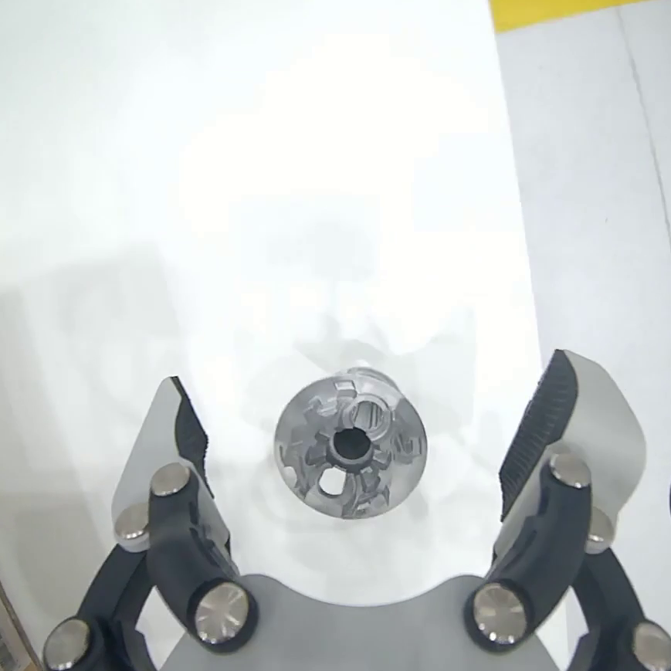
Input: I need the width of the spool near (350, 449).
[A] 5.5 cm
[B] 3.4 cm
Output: A
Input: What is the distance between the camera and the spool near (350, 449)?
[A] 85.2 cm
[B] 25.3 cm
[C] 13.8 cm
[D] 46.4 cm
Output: C
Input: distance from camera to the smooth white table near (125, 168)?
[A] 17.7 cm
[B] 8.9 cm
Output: A
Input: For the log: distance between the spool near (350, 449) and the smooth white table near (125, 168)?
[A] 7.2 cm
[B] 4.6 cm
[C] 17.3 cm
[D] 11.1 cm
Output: C
